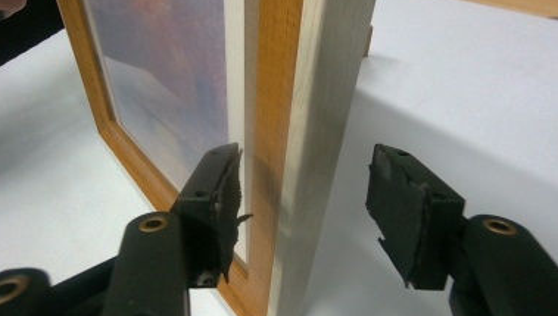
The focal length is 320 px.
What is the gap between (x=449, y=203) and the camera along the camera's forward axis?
7.0 centimetres

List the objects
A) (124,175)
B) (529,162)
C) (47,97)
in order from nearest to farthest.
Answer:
(529,162)
(124,175)
(47,97)

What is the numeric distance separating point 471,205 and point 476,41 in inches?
5.94

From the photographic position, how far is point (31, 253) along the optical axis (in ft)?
0.812

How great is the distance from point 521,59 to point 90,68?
13.08 inches

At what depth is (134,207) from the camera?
0.815 ft

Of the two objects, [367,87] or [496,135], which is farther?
[367,87]

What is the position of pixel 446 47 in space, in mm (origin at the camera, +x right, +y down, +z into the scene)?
(139, -92, 265)

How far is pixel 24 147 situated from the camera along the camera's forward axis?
1.094 ft

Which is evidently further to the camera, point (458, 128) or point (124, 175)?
point (124, 175)

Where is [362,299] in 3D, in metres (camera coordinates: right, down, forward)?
(0.045, 0.076, 0.173)

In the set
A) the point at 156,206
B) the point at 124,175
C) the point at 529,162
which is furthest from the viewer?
the point at 124,175

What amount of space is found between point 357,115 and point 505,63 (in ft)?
0.382

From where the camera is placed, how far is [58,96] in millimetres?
379

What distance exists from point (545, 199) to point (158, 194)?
0.239m

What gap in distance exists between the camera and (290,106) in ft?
0.248

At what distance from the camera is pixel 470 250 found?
0.215 feet

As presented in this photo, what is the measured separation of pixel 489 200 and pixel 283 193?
0.156 metres

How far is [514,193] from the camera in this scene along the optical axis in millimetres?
185

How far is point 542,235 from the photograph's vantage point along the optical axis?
0.169 meters

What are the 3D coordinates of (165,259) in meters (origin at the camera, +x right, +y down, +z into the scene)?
(-0.020, 0.018, 0.057)

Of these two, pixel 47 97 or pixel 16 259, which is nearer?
pixel 16 259
